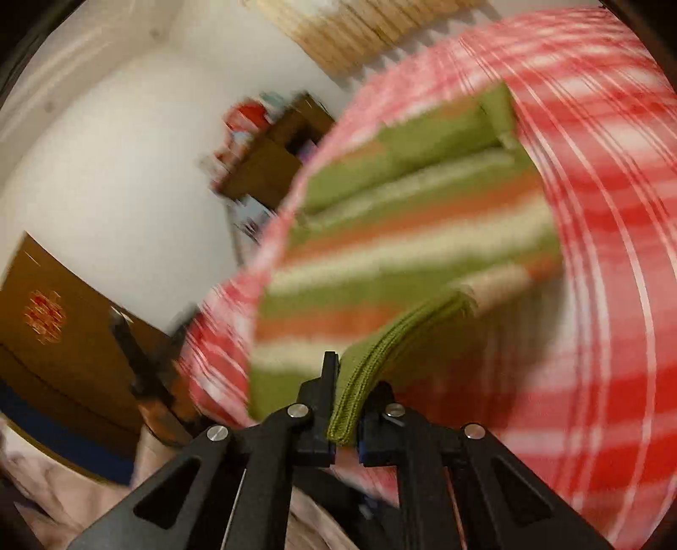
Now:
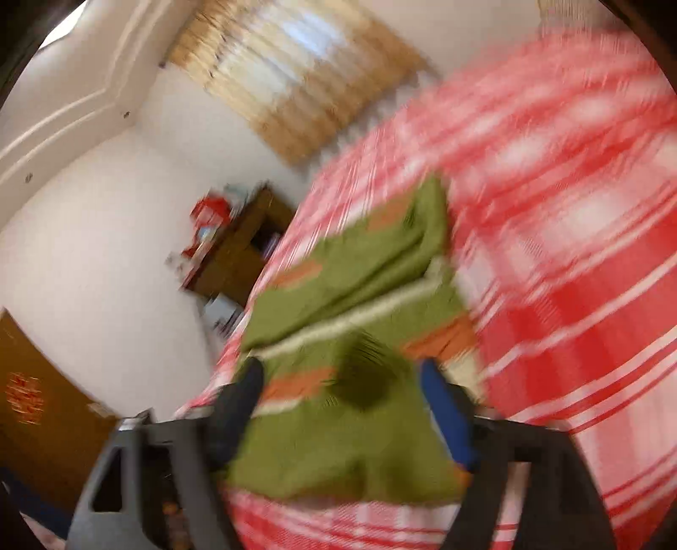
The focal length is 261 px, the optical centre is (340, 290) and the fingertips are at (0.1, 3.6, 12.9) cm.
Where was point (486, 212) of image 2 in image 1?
[549, 116]
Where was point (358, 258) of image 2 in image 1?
[428, 137]
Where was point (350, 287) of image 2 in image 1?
[421, 157]
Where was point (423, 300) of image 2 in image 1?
[498, 164]
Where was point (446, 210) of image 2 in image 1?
[514, 110]
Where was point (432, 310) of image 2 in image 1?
[507, 171]
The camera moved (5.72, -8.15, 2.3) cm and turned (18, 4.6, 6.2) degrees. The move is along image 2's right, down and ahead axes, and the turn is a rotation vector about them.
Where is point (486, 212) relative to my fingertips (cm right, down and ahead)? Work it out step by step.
In image 1: (549, 116)
Lens distortion: too large to triangulate
Estimated depth ≈ 23.4 cm
Right of the camera ≈ 15.3 cm
Down from the camera ≈ -8.3 cm
From the fingertips = (right, down, depth) - fingertips = (15.3, -8.3, 23.4) - (0.1, 3.6, 12.9) = (15.2, -11.9, 10.5) cm
If I closed now, would that point be between the fingertips? no
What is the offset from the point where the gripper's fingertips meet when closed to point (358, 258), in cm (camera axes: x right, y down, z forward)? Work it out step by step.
In image 1: (428, 137)
Lens distortion: too large to triangulate
Estimated depth ≈ 36.2 cm
Right of the camera = (x - centre x) × depth / focal length = (358 - 340) × 36.2 / 261 = 2.5 cm
Down from the camera = (y - centre y) × depth / focal length = (258 - 290) × 36.2 / 261 = -4.4 cm
From the fingertips = (right, down, depth) - fingertips = (2.5, -4.4, 36.2) - (0.1, 3.6, 12.9) = (2.4, -8.0, 23.3) cm
If I closed now, would that point be between the fingertips? no
